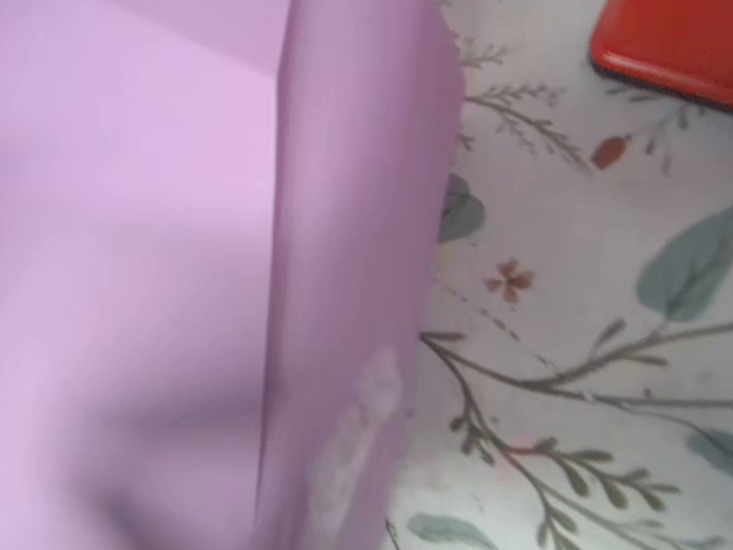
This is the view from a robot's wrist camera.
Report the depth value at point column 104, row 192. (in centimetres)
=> About 10.5 centimetres
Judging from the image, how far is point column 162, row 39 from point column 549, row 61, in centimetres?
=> About 11.2 centimetres
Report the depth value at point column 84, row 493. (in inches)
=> About 4.3 inches
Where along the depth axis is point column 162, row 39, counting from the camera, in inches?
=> About 4.0 inches
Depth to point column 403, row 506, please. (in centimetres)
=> About 16.7 centimetres
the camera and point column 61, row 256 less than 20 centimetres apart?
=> Yes
